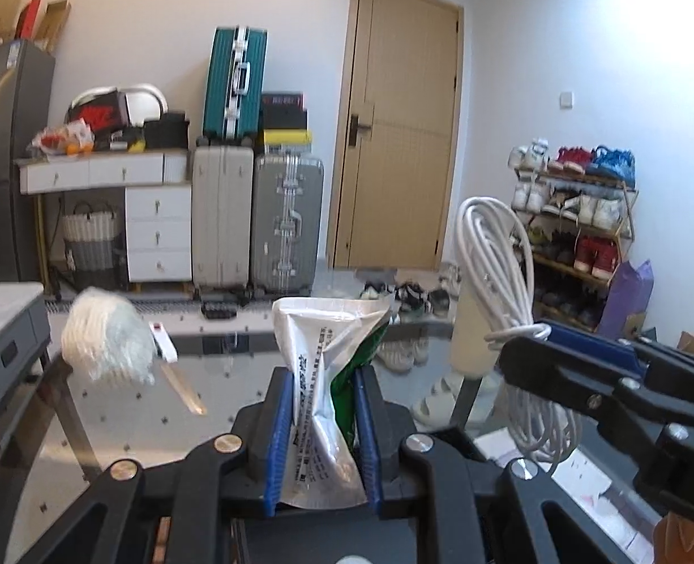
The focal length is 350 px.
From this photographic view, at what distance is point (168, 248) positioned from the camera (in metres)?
1.543

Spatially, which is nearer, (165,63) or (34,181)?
(34,181)

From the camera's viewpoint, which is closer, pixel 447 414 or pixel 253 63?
pixel 447 414

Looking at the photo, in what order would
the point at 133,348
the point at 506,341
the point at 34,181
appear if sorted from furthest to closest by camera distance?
the point at 34,181, the point at 133,348, the point at 506,341

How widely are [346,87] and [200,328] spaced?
1.700m

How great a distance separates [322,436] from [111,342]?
314mm

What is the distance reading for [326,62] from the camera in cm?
189.3

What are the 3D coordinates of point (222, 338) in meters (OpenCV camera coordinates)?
(-0.182, 0.083, 0.481)

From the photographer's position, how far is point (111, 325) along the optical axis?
31.0 centimetres

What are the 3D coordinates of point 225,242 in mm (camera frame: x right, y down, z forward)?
(-592, -197, 1624)

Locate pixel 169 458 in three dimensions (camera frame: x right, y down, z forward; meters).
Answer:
(-0.157, 0.159, 0.253)

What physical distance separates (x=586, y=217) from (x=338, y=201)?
59.96 inches

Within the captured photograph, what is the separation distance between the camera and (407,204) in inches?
95.64

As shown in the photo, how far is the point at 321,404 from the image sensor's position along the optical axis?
0.342 feet

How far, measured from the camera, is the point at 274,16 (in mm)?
1670

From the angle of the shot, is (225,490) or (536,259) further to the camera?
(536,259)

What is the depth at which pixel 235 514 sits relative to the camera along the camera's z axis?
61 mm

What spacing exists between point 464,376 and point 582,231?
1326 mm

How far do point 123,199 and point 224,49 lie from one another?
90.2 centimetres

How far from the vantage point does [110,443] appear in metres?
0.248

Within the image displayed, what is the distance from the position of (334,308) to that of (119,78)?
2.272m

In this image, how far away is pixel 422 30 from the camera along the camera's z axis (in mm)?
1995

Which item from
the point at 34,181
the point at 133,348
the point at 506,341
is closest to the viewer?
the point at 506,341
